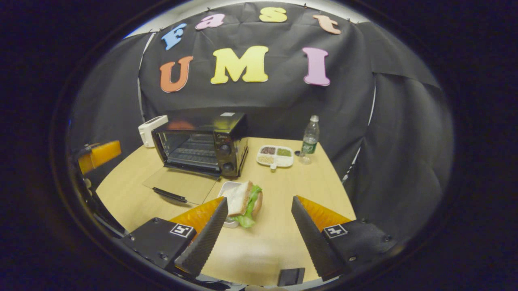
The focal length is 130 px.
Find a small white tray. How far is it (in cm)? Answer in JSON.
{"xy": [281, 161], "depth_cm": 55.1}
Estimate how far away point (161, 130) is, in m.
0.383
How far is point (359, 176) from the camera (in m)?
0.724
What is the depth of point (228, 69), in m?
0.626
